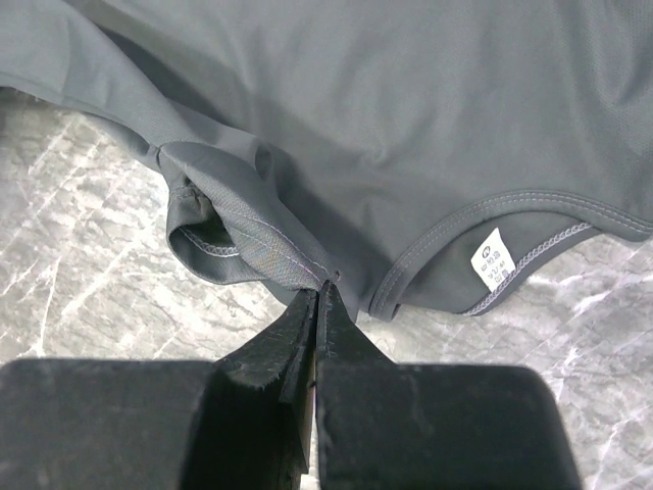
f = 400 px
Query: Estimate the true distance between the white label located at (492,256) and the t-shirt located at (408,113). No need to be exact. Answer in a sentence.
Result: The 3D distance between the white label located at (492,256) and the t-shirt located at (408,113) comes to 10 centimeters.
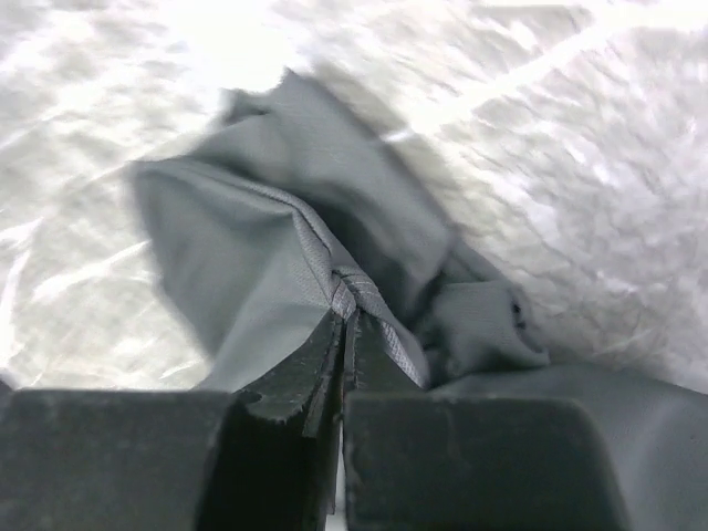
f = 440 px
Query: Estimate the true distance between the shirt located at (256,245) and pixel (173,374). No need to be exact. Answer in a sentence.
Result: The 3D distance between the shirt located at (256,245) and pixel (173,374) comes to 14 centimeters.
